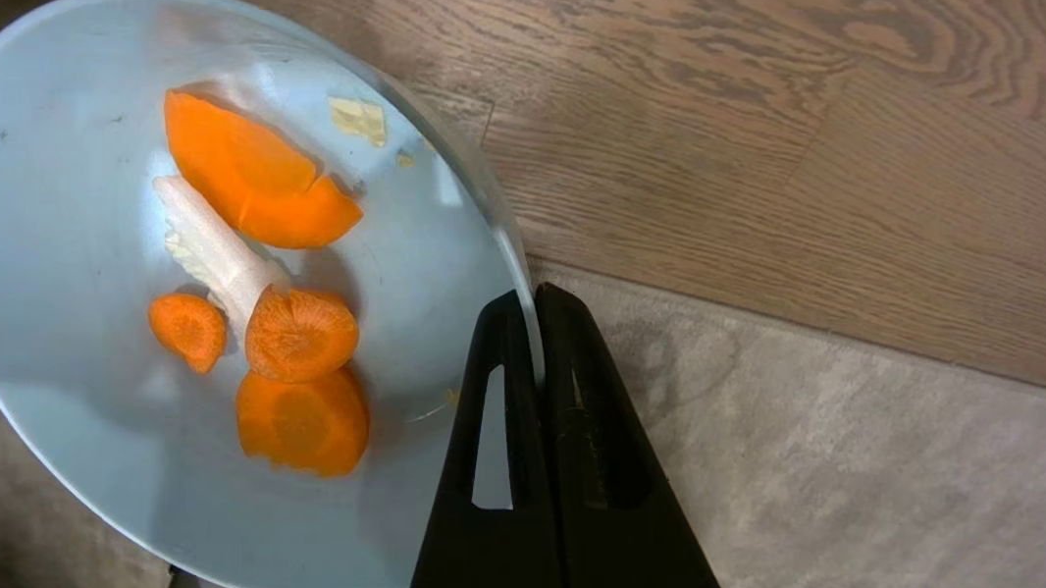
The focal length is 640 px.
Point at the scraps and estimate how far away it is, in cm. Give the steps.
Position in the image: (283, 303)
Edge pixels: (248, 329), (356, 344)
Apparent size = sqrt((356 - 248)^2 + (344 - 329)^2) = 109 px
Real size: about 2.3 cm
Distance from the camera = focal length * real size / apparent size = 640 * 2.3 / 109 = 13.5 cm
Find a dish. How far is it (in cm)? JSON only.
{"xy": [77, 370], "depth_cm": 13.9}
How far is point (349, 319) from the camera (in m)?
0.141
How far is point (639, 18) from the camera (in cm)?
53.9
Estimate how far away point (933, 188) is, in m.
0.641
